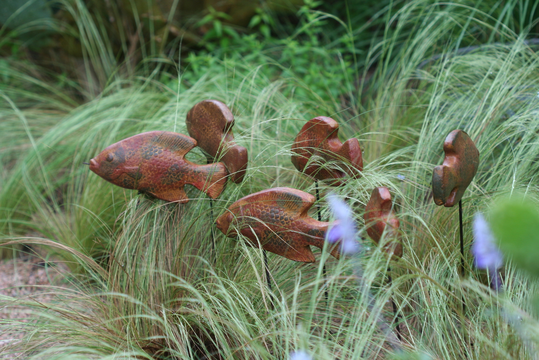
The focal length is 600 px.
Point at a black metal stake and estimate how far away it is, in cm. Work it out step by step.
Position in the image: (319, 220)
Opposite edges: (315, 179), (327, 306)
Span in pixels = √((327 - 315)² + (306 - 179)²) = 128 px
Actual span ≈ 24.0 cm
Distance from the camera = focal length × actual span / span in pixels = 600 × 24.0 / 128 = 112.5 cm
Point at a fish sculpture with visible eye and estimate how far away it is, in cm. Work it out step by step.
Position in the image: (158, 167)
Opposite edges: (91, 159), (225, 178)
Span in pixels = √((225 - 91)² + (178 - 159)²) = 135 px
Actual span ≈ 25.5 cm
Distance from the camera = focal length × actual span / span in pixels = 600 × 25.5 / 135 = 113.3 cm
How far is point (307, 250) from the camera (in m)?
1.00
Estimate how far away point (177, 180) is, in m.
1.14
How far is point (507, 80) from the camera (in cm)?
143.9
